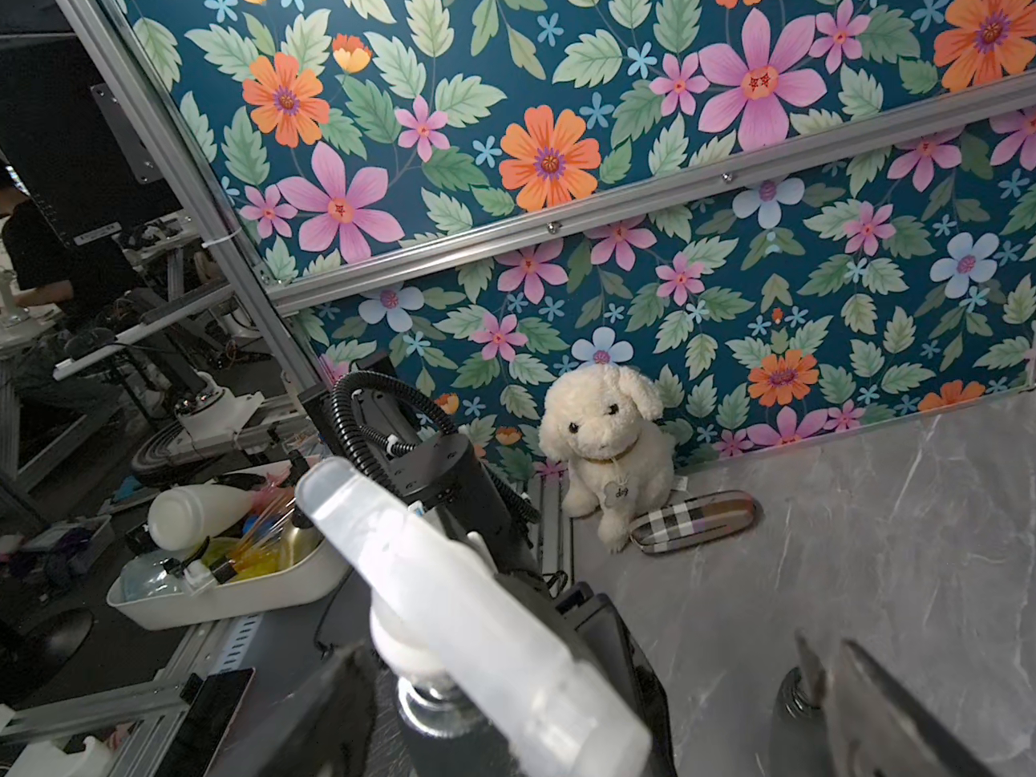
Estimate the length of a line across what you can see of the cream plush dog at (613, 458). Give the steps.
Physical size ≈ 19.8 cm
Edge pixels: (581, 368), (634, 516)
Size in pixels = √((634 - 581)² + (516 - 368)²) = 157 px
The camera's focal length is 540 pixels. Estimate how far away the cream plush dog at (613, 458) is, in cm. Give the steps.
Distance from the camera = focal length × physical size / size in pixels = 540 × 19.8 / 157 = 68.1 cm
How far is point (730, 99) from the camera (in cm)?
59.5
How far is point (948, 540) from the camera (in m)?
0.62
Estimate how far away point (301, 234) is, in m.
0.66
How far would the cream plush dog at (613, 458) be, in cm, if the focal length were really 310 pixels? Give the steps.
Distance from the camera = focal length × physical size / size in pixels = 310 × 19.8 / 157 = 39.1 cm
